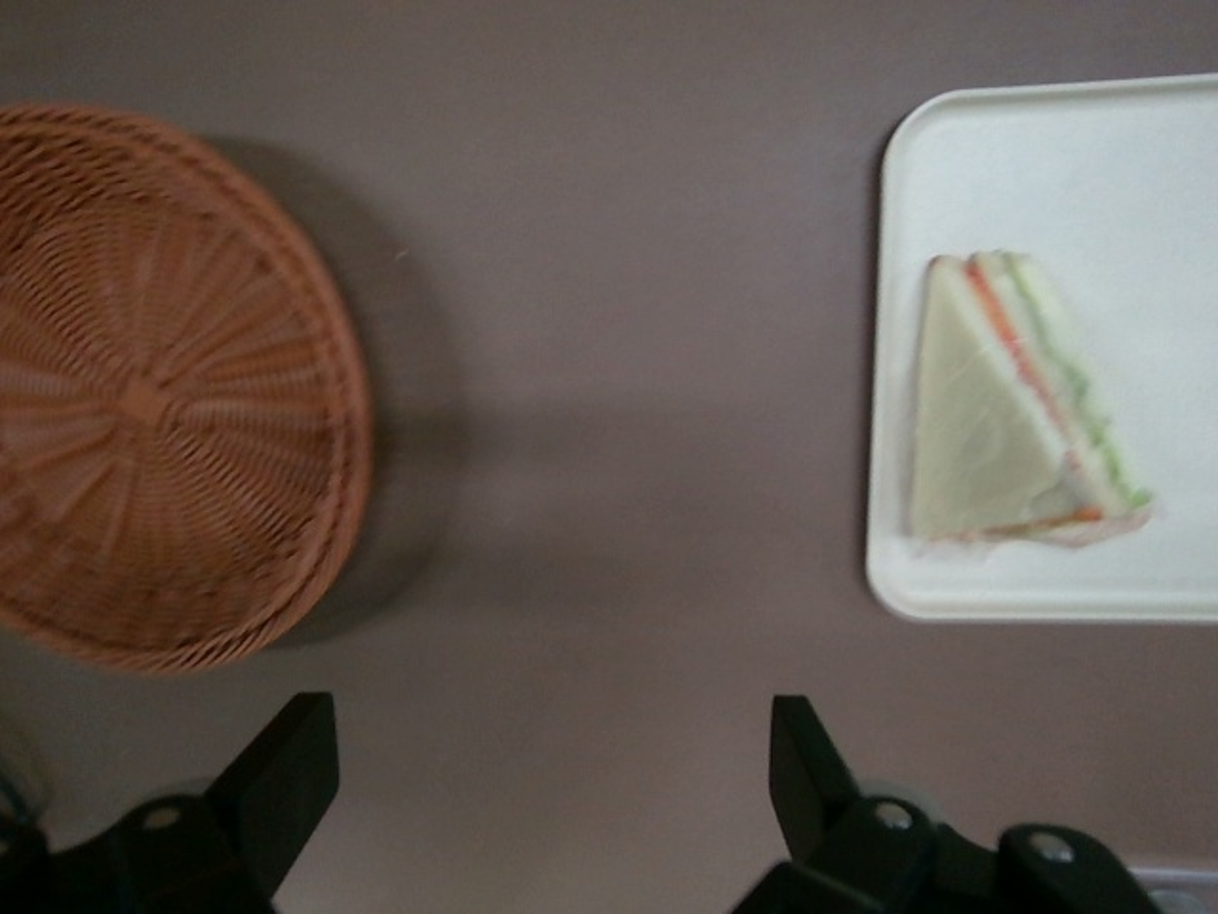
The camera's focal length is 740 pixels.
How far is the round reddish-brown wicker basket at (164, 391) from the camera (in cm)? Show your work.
Real size ~ 27.5 cm
Edges: (186, 136), (186, 669)
Size in the image = 669 - 136 = 533 px
Depth = focal length * real size / size in the image = 740 * 27.5 / 533 = 38.2 cm
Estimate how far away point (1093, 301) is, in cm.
36.7
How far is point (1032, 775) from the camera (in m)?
0.429
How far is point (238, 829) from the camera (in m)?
0.111
